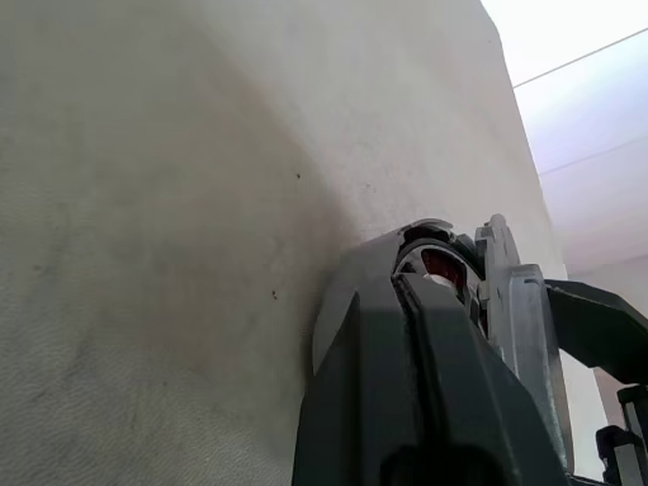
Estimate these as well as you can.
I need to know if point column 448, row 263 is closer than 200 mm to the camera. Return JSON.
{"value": true}
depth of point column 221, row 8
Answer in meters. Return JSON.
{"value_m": 0.17}
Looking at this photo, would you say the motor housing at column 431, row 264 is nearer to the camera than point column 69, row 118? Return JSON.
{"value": false}
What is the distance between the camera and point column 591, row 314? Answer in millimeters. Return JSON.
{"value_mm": 164}
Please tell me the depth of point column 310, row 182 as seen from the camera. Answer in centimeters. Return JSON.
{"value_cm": 18}
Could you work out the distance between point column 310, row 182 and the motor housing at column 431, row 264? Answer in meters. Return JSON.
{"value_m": 0.06}
